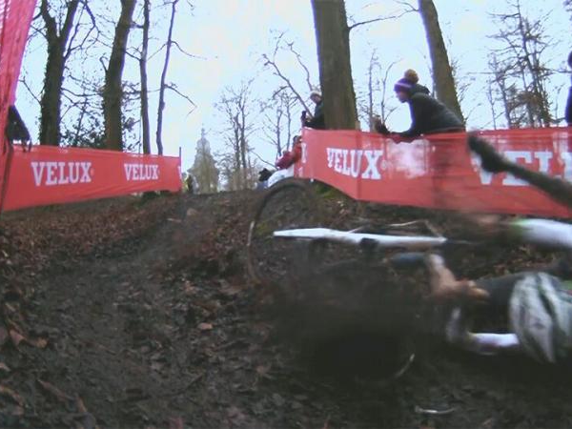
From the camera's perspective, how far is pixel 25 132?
5.76 m

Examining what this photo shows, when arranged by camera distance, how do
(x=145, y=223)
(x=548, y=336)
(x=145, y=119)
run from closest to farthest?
(x=548, y=336) < (x=145, y=223) < (x=145, y=119)

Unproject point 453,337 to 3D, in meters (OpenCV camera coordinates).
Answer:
(1.16, 0.85, 4.00)

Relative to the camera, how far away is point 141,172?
1640 centimetres

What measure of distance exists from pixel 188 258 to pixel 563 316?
179 inches

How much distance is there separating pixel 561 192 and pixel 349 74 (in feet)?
23.6

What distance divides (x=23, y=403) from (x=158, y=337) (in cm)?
170

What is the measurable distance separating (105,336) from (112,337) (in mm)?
71

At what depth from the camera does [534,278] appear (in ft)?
12.0

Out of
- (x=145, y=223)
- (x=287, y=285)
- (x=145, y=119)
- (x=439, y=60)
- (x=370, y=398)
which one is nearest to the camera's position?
(x=370, y=398)

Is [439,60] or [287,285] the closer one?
[287,285]

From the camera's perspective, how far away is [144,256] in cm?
785

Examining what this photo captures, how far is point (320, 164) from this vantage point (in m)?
10.9

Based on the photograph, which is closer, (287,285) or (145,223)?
(287,285)

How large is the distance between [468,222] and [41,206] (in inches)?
343

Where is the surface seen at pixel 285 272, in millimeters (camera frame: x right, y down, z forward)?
(-5, 540, 5395)

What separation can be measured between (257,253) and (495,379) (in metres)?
2.55

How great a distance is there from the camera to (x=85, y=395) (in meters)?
3.75

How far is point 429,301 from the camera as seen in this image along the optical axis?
158 inches

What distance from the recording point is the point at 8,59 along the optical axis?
537 cm

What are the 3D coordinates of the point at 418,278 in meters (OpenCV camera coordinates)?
(1.07, 0.52, 4.66)

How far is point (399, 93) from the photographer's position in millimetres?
7479

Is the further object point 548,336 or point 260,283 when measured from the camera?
point 260,283
